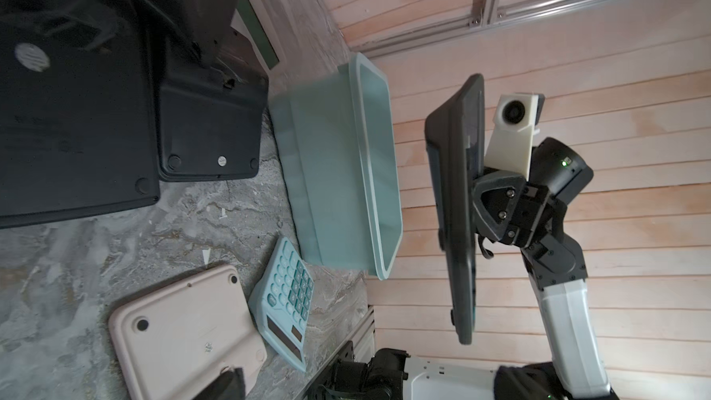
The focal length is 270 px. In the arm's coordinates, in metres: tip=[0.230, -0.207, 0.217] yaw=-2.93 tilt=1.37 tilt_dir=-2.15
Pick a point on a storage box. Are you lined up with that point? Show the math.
Storage box: pixel (337, 169)
Going straight down, the gripper lands at: (21, 355)
Offset right in the image ~ 0.194 m
Offset up in the image ~ 0.193 m
Image right, in the arm's axes = (cos(yaw), sin(yaw)) = (cos(-2.93), sin(-2.93)) = (-0.978, -0.210)
Image up, in the arm's axes = (-sin(yaw), cos(yaw)) = (0.210, -0.978)
Move = offset right * image right + offset up * image up = 0.194 * (-0.978, -0.210) + 0.193 * (0.210, -0.978) = (-0.149, -0.229) m
New position = tip + move = (0.230, -0.207) + (-0.149, -0.229) = (0.081, -0.436) m
Length of the move = sqrt((-0.149)**2 + (-0.229)**2) = 0.273 m
Lined up (within 0.02 m)? 0.273 >= 0.02, so no
